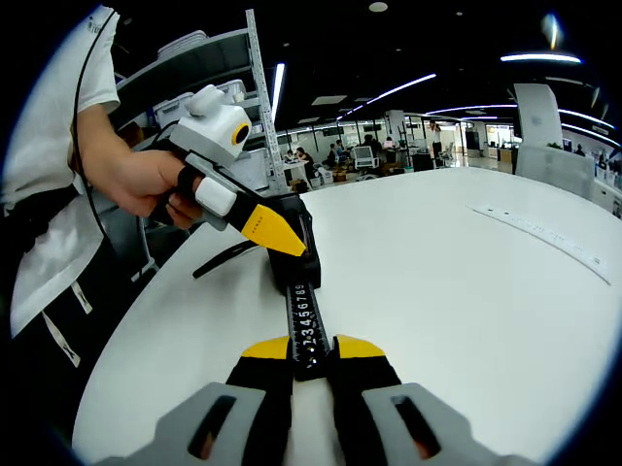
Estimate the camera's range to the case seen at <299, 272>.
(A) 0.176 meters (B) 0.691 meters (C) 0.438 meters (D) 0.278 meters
A
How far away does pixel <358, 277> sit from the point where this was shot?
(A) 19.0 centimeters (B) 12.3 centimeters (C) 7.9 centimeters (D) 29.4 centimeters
A
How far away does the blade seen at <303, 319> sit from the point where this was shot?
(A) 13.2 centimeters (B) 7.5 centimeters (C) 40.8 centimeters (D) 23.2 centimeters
A
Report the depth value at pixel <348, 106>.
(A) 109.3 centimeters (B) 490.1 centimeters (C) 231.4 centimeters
B
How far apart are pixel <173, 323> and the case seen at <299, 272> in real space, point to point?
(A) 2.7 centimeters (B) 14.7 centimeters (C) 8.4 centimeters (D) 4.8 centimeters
B
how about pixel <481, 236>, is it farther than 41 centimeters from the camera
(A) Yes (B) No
B
